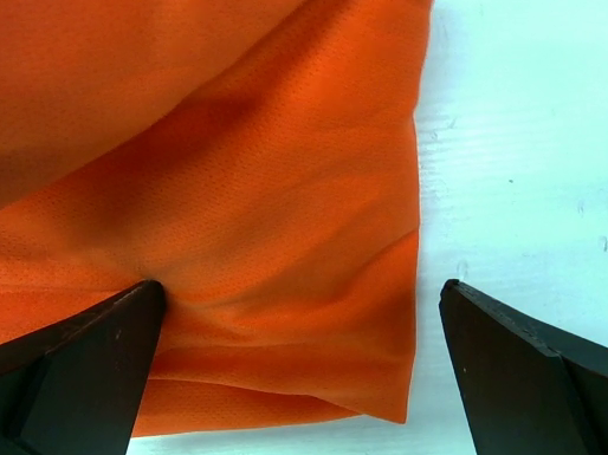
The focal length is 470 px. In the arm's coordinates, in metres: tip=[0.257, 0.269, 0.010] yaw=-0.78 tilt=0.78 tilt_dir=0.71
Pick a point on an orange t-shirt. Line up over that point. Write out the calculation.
Orange t-shirt: pixel (186, 117)
Going straight down, the gripper lands at: (298, 292)
Error right in the picture: about -0.031 m
Error up in the picture: about 0.051 m
Picture right, in the arm's axes = (cos(yaw), sin(yaw)) = (cos(-0.78), sin(-0.78)) = (0.711, -0.703)
Picture up, in the arm's axes = (-sin(yaw), cos(yaw)) = (0.703, 0.711)
Move = error right * picture right + error up * picture up = -0.031 * (0.711, -0.703) + 0.051 * (0.703, 0.711) = (0.014, 0.058) m
New position = tip + move = (0.257, 0.269) + (0.014, 0.058) = (0.271, 0.327) m
Length of the move = sqrt(0.014^2 + 0.058^2) = 0.060 m
Already lined up (within 0.02 m)? 0.060 >= 0.02, so no
